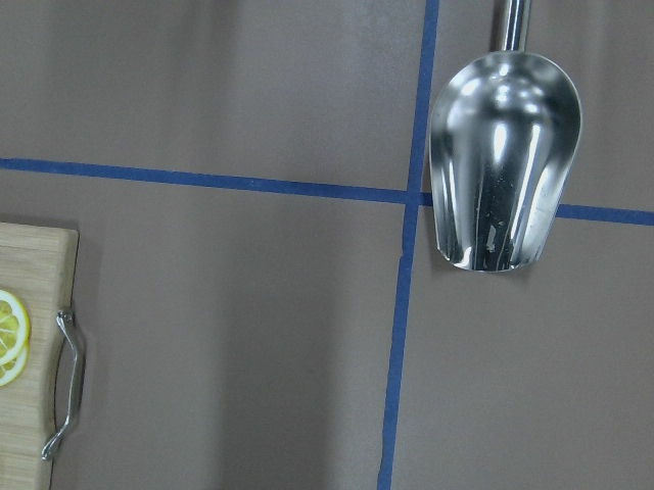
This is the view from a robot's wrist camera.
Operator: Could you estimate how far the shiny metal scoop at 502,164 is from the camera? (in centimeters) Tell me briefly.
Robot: The range from the camera to the shiny metal scoop at 502,164 is 31.5 centimeters.
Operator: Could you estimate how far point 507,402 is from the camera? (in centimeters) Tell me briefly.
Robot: The range from the camera to point 507,402 is 34.4 centimeters.
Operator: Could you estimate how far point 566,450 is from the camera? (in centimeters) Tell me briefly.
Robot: The range from the camera to point 566,450 is 33.9 centimeters.
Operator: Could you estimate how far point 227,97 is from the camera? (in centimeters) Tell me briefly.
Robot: The range from the camera to point 227,97 is 37.3 centimeters.
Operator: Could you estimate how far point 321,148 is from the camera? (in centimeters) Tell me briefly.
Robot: The range from the camera to point 321,148 is 36.4 centimeters.
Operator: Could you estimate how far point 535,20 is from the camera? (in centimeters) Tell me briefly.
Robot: The range from the camera to point 535,20 is 35.0 centimeters.
